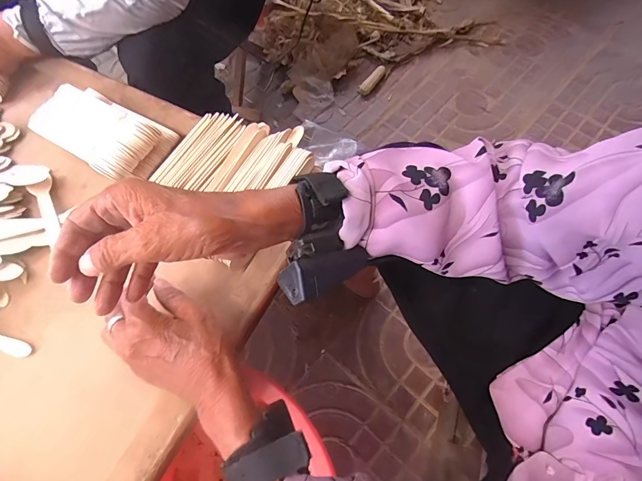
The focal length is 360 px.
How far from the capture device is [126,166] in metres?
0.412

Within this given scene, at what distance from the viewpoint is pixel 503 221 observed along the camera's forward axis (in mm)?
293

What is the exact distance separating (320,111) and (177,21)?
539mm

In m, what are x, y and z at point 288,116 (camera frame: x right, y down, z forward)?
(-0.090, -0.349, 1.015)

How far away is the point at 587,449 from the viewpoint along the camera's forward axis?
317 mm

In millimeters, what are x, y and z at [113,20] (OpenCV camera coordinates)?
(-282, -298, 489)

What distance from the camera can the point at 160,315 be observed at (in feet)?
0.949

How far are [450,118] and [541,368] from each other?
2.676ft

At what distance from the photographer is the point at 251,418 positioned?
26.7cm

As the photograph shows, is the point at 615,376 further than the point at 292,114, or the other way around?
the point at 292,114

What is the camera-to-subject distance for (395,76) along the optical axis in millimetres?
1065

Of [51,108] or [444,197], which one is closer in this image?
[444,197]

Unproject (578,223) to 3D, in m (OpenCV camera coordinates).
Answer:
(0.171, -0.012, 0.239)

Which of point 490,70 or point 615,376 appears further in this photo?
point 490,70

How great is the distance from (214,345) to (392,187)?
183 mm

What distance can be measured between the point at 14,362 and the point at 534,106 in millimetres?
1265

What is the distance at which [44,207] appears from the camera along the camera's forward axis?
0.426 meters

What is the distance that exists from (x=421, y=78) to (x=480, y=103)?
18.4 cm

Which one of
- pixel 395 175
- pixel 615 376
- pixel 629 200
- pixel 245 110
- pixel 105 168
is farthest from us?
pixel 245 110

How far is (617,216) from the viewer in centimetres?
21.8

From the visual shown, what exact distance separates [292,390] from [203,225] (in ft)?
1.951

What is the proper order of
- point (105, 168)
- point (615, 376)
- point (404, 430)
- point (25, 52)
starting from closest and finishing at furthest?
point (615, 376), point (105, 168), point (25, 52), point (404, 430)

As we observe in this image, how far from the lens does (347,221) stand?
0.259 meters
